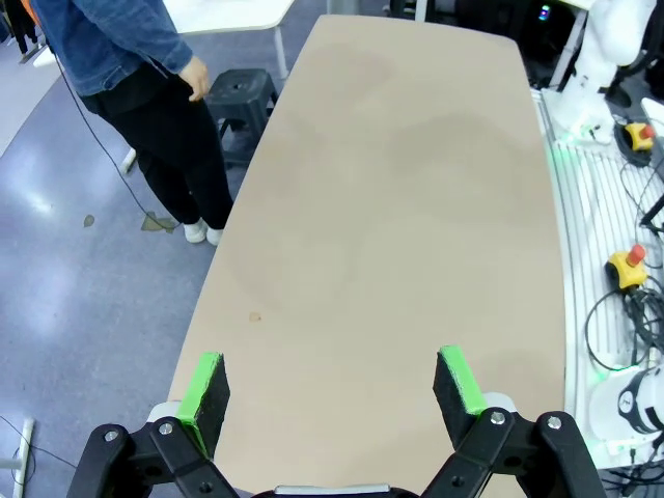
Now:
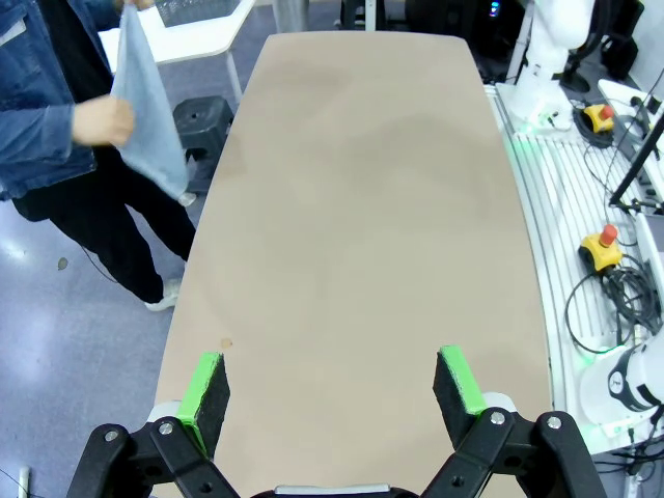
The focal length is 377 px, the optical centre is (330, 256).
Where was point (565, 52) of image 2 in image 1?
[614, 67]
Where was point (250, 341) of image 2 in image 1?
[278, 318]
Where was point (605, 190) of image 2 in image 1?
[637, 210]
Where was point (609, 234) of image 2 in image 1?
[637, 254]
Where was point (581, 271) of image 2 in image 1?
[605, 286]
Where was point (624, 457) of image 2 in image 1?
[620, 476]
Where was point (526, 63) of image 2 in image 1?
[574, 73]
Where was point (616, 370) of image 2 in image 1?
[628, 390]
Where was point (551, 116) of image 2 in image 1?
[593, 129]
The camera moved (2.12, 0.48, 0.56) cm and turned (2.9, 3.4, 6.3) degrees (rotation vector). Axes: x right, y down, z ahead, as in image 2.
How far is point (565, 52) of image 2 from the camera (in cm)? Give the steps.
Match in image 1: (614, 67)
Lens distortion: too large to triangulate
Depth by eye ≈ 75.3 cm
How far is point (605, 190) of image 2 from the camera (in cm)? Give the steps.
Match in image 1: (637, 210)
Lens distortion: too large to triangulate
Depth by eye ≈ 83.2 cm
